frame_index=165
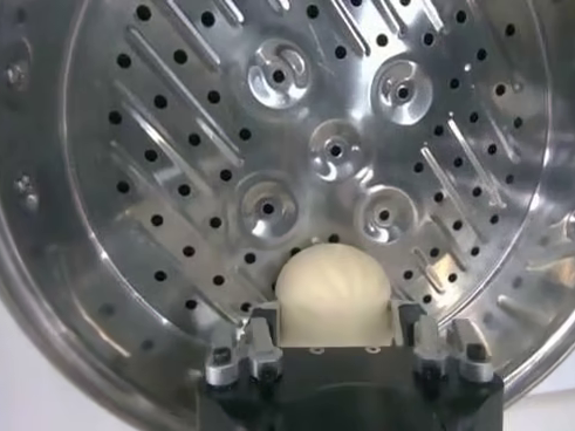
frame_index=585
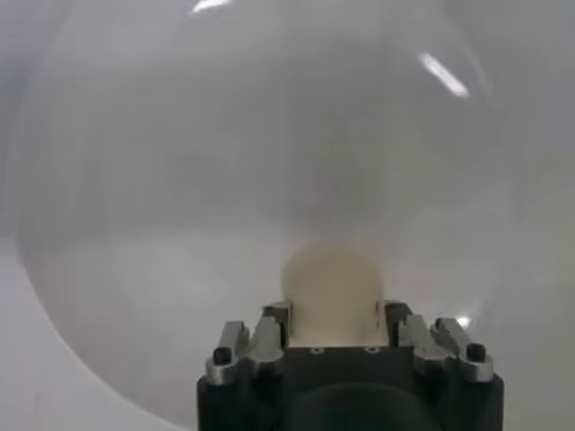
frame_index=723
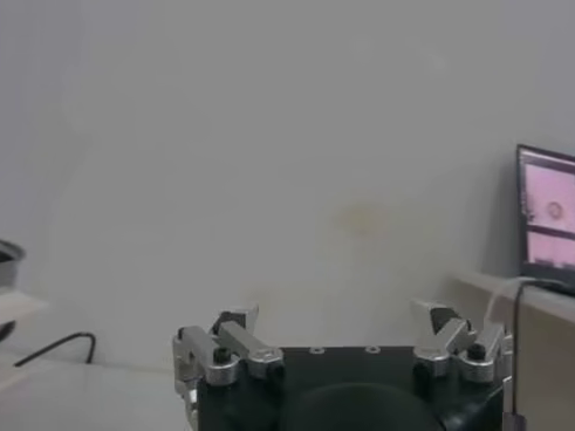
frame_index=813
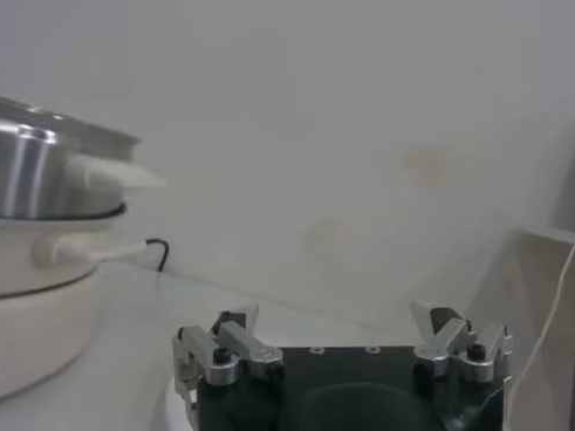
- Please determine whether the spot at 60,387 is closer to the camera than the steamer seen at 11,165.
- no
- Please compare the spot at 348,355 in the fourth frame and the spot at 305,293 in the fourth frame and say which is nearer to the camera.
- the spot at 348,355 in the fourth frame
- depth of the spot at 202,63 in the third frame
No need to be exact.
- 27in
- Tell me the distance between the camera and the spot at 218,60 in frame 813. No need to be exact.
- 26in
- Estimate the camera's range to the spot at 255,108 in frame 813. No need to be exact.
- 26in
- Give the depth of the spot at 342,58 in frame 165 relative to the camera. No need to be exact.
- 8in
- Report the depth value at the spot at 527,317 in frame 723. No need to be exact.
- 19in
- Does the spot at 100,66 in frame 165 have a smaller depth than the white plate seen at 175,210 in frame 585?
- yes
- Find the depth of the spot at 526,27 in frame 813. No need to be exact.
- 27in
